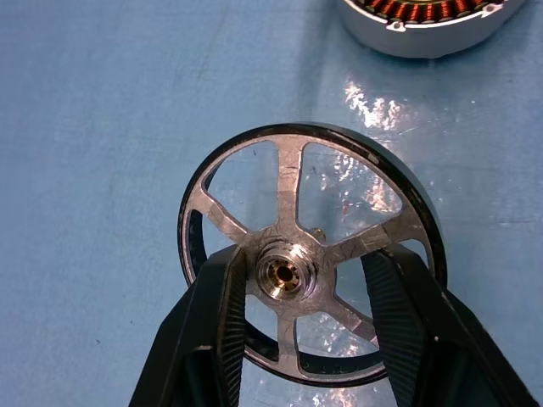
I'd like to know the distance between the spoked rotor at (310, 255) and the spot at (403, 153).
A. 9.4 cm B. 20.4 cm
A. 9.4 cm
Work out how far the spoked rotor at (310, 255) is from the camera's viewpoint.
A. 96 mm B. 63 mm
A. 96 mm
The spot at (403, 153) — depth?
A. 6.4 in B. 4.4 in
A. 6.4 in
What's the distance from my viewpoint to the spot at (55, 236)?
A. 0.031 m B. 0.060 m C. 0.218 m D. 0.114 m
C. 0.218 m
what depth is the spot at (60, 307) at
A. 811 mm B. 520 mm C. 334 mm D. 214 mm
D. 214 mm
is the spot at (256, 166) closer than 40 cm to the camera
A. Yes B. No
A. Yes
